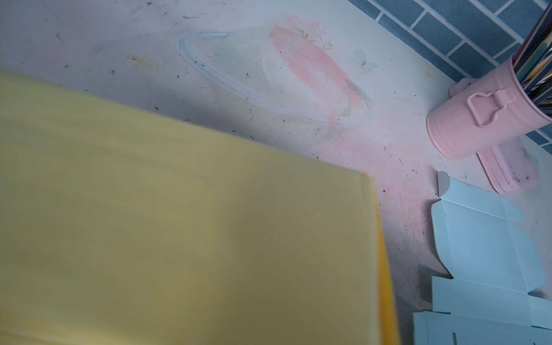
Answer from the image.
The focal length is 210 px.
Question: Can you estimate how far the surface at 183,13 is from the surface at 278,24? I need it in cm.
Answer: Roughly 13.2 centimeters

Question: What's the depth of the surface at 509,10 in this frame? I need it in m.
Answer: Roughly 0.325 meters

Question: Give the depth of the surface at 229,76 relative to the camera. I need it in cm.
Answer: Roughly 27.1 centimeters

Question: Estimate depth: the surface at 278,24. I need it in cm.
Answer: Roughly 32.5 centimeters

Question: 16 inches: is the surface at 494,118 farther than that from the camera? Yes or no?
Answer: No

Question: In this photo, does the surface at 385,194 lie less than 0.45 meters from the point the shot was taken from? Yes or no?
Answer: Yes

